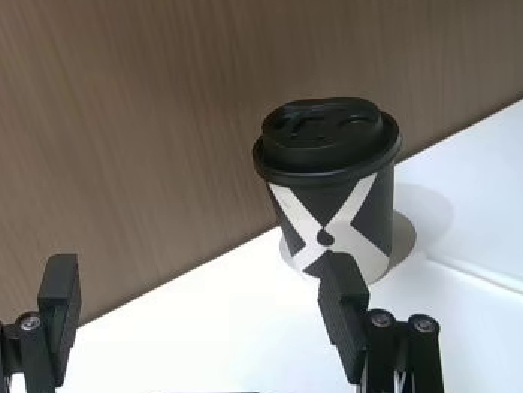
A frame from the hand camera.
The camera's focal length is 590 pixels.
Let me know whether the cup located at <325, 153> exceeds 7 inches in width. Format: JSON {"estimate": false}
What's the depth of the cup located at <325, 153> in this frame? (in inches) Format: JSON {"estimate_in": 13.0}
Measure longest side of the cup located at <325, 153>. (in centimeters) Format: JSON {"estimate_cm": 11.3}
